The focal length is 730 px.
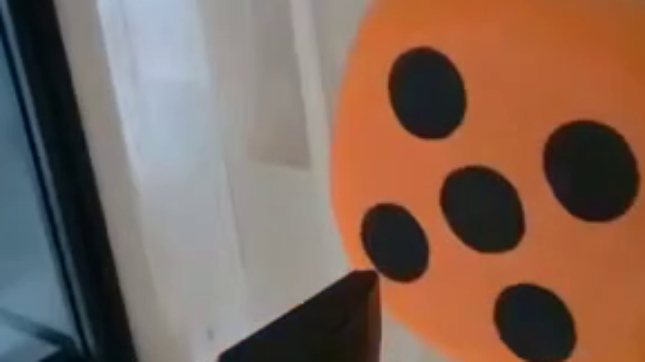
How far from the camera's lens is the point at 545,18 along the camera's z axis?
11.2cm

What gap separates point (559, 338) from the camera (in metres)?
0.12

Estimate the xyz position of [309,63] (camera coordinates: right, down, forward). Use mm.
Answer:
(-4, -41, 257)

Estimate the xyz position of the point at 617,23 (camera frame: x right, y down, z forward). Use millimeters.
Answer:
(46, -25, 107)

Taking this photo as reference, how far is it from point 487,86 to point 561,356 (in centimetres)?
5.0

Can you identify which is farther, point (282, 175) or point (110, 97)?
point (110, 97)

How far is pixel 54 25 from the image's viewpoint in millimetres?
349

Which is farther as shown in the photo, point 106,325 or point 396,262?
point 106,325

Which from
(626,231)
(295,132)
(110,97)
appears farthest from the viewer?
(110,97)

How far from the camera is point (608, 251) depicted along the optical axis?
111mm

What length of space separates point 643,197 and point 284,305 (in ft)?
0.72

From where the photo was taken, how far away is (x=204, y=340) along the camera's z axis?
35.7cm

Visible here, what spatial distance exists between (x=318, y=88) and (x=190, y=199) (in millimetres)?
97

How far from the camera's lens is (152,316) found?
37.9 centimetres

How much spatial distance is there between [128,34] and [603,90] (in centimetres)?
25.0

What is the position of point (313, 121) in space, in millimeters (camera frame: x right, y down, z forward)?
(-2, -21, 265)

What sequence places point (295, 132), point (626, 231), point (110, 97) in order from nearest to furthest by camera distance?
point (626, 231)
point (295, 132)
point (110, 97)

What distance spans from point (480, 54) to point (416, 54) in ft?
0.04

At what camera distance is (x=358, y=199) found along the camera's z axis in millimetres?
145

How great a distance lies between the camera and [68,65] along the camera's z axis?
355 millimetres

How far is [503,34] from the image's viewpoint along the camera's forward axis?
0.12 metres

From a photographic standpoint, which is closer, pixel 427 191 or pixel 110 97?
pixel 427 191
